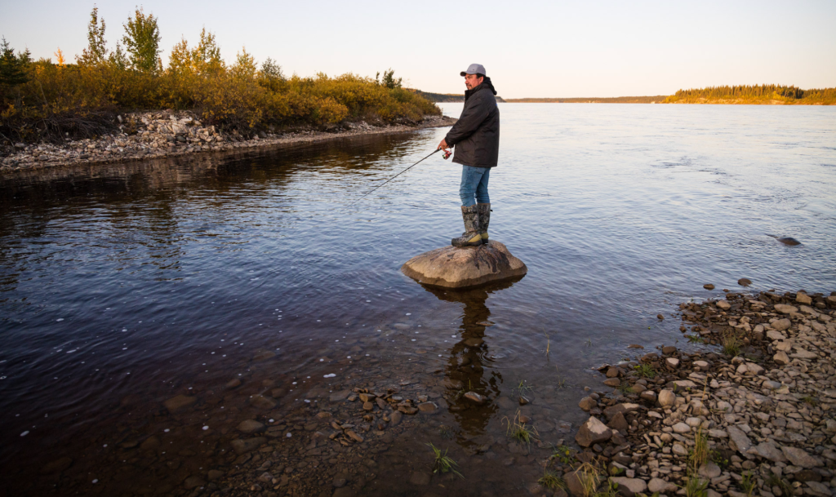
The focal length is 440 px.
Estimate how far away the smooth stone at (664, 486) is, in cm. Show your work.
Opposite edges: (647, 485), (677, 486)
Physical span ≈ 24.8 cm
Apparent span = √((677 − 647)² + (486 − 485)²) = 30 px
Depth = focal length × physical span / apparent span = 440 × 24.8 / 30 = 363.7 cm
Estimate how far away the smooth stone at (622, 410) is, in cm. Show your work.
Opposite edges: (606, 416), (639, 404)
Physical span ≈ 37.9 cm
Apparent span = √((639 − 606)² + (416 − 404)²) = 35 px
Depth = focal length × physical span / apparent span = 440 × 37.9 / 35 = 476.5 cm
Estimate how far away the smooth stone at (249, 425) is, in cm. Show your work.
Opposite edges: (237, 426), (265, 426)
Physical span ≈ 29.2 cm
Apparent span = 265 − 237 = 28 px
Depth = focal length × physical span / apparent span = 440 × 29.2 / 28 = 458.9 cm
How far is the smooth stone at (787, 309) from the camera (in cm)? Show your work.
Opposite edges: (774, 307), (797, 310)
Physical span ≈ 37.2 cm
Apparent span = √((797 − 774)² + (310 − 307)²) = 23 px
Depth = focal length × physical span / apparent span = 440 × 37.2 / 23 = 711.7 cm
